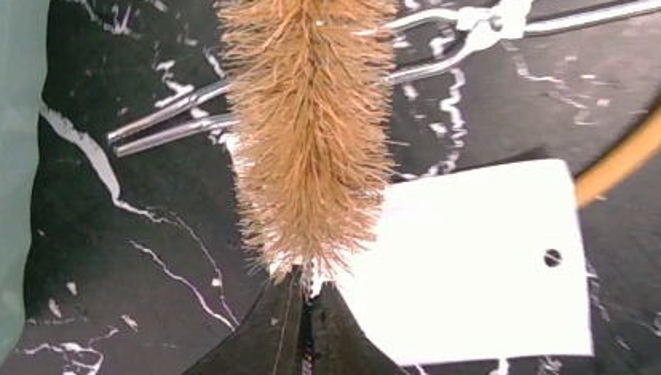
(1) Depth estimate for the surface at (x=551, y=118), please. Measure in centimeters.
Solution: 20.9 cm.
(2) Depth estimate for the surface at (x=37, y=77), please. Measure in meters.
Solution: Somewhere near 0.217 m.
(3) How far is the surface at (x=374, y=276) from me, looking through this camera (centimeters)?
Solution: Its depth is about 22.4 cm.
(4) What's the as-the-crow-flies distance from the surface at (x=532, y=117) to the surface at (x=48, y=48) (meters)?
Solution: Roughly 0.152 m.
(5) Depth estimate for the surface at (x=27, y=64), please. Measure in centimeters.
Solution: The depth is 21.4 cm.
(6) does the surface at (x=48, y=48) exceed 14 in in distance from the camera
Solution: No.
